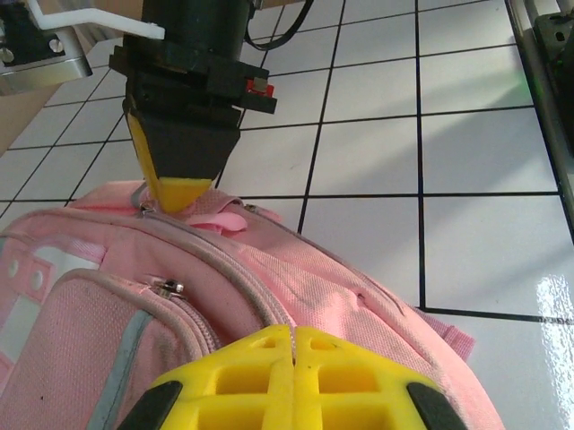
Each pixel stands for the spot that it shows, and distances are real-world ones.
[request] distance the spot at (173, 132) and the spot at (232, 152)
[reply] About 203 mm.
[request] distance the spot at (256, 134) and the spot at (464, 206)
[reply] About 230 mm.
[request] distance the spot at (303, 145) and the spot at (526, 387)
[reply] About 270 mm.
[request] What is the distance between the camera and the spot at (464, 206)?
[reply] About 282 mm.
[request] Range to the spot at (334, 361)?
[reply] About 72 mm.
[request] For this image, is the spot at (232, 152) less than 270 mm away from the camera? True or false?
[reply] False.
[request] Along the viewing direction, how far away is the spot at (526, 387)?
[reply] About 205 mm.
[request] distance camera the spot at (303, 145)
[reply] About 372 mm.
